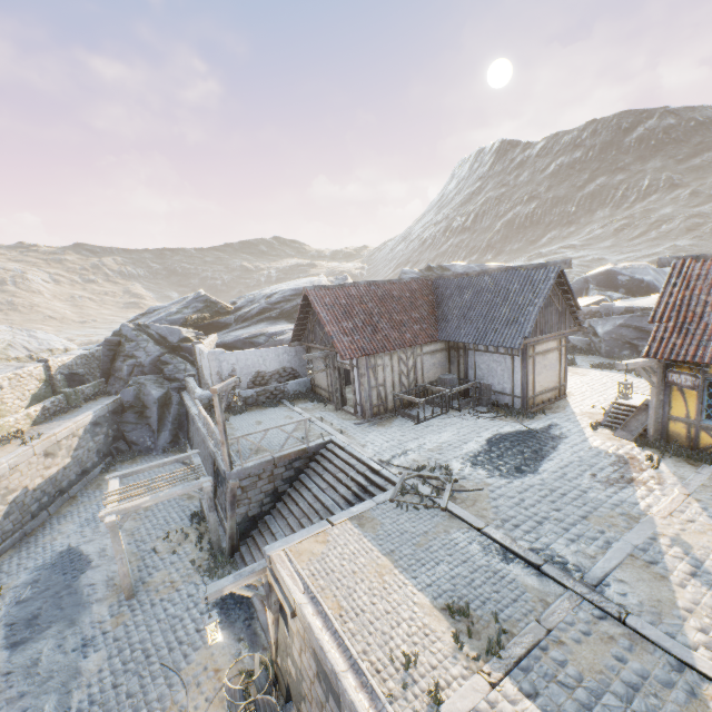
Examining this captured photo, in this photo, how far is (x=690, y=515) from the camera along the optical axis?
8195 millimetres

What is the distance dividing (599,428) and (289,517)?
11.5 metres

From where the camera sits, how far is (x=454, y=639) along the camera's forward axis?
5824 millimetres

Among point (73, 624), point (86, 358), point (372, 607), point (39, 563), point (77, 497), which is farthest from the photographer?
point (86, 358)

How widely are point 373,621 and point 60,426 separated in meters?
19.7

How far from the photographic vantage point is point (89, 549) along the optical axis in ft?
45.9

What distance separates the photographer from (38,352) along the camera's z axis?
2723 centimetres

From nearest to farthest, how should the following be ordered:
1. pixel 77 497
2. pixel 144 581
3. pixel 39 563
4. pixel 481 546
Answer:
pixel 481 546 → pixel 144 581 → pixel 39 563 → pixel 77 497

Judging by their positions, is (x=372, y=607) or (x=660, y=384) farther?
(x=660, y=384)

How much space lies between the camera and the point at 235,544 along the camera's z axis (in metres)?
12.8

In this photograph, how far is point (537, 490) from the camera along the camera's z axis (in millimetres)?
9672

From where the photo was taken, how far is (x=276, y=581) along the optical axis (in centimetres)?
780

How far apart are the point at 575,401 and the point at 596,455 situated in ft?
17.4

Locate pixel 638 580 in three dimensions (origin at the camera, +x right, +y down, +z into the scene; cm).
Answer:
(528, 420, 666)

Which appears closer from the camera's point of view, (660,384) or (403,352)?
(660,384)

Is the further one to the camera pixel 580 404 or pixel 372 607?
pixel 580 404

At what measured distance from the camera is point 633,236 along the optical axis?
2453 inches

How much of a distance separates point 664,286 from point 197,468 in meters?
17.2

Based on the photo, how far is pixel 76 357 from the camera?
80.9ft

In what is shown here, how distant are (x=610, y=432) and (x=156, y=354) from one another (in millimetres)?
26089

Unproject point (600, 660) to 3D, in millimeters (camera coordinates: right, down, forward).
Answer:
(3687, 4594, 5375)

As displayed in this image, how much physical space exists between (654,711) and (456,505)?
4.79 m

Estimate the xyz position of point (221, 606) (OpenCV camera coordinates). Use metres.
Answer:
(-4.07, 7.61, 10.80)
